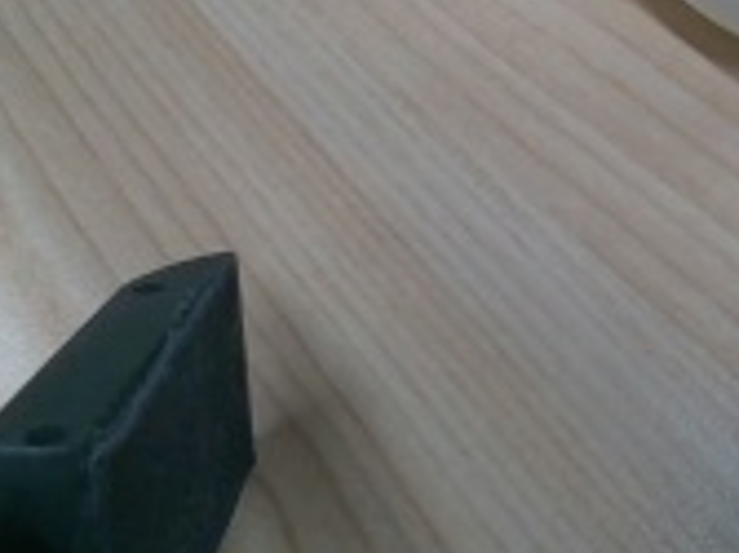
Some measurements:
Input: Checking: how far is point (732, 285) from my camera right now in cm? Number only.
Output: 11.1
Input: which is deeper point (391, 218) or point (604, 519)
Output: point (391, 218)
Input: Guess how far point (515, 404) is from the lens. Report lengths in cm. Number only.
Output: 10.7
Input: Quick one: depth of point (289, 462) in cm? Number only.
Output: 10.7
